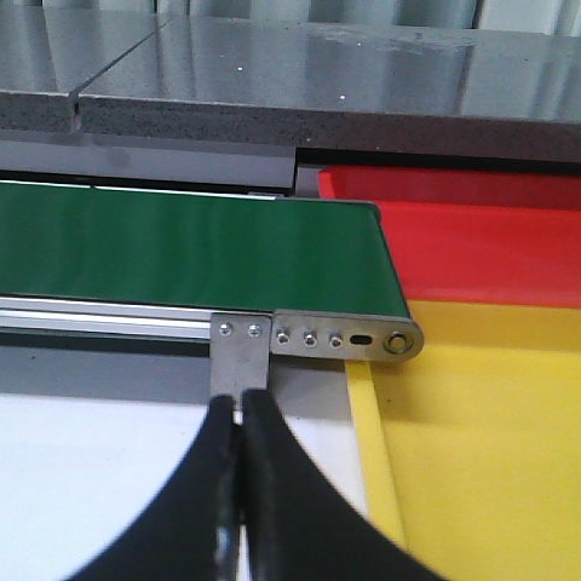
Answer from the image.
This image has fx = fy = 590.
[request] how far do I still have to push forward to be even with the yellow tray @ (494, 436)
Don't use digits.
[reply] Nineteen centimetres.
[request] Range to the green conveyor belt? Don't use digits.
[reply] Thirty-eight centimetres.
[request] For alignment with the yellow tray, is a left correction of the hand required?
[reply] Nope.
[request] How far must the arm move sideways so the gripper is aligned with the green conveyor belt? Don't use digits.
[reply] Two centimetres to the left.
